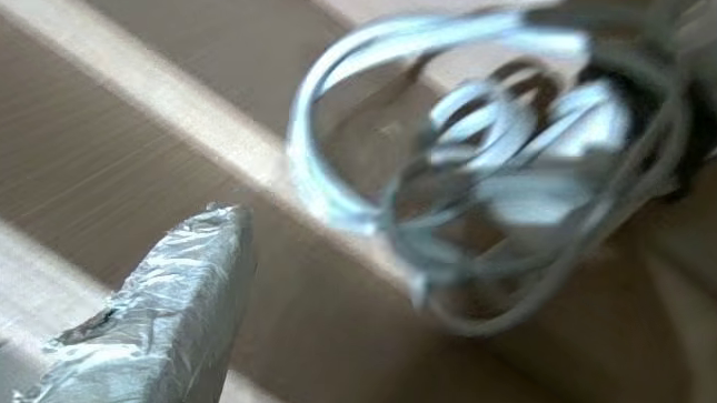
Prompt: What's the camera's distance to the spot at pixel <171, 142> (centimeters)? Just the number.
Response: 23

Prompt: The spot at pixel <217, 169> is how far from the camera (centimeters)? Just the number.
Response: 23

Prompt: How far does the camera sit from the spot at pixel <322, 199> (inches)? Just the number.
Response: 9

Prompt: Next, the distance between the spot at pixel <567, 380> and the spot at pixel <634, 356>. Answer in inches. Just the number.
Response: 1

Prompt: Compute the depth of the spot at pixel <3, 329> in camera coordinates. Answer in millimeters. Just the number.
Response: 176

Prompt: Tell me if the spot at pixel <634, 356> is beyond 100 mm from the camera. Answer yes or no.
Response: Yes.

